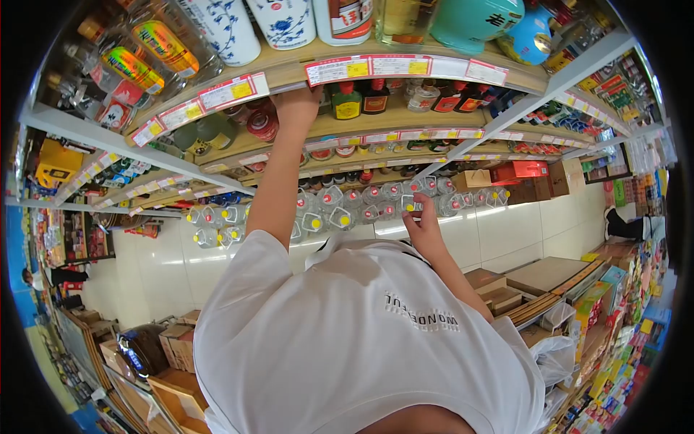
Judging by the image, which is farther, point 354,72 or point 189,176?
point 189,176

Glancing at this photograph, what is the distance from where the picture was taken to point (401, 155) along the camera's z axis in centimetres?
84.8

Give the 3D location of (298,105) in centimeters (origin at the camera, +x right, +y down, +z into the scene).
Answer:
(-8.4, -20.2, 35.3)

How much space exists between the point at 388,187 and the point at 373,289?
111.2 centimetres

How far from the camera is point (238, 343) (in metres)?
0.157

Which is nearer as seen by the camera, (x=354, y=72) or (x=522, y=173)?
(x=354, y=72)

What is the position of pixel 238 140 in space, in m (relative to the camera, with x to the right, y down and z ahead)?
(-0.301, -0.219, 0.548)

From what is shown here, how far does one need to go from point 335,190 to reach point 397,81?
853mm

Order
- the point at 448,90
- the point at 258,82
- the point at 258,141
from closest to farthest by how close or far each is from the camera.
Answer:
1. the point at 258,82
2. the point at 448,90
3. the point at 258,141

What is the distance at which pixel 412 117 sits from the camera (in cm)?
53.9

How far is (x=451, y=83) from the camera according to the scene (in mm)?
418

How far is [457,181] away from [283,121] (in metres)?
1.190

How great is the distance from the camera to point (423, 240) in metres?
0.415

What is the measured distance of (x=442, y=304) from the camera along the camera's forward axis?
275 millimetres

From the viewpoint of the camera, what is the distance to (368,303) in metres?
0.239

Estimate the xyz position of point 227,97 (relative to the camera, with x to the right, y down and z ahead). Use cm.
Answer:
(-18.0, -18.4, 26.6)

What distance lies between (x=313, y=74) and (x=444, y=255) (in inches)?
15.48

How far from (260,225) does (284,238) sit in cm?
5.6

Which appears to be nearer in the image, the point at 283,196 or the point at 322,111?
the point at 283,196

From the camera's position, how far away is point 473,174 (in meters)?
1.171

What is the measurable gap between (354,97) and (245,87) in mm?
270

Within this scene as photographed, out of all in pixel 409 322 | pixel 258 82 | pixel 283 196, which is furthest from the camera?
pixel 283 196

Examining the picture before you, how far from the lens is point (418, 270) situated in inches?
14.41
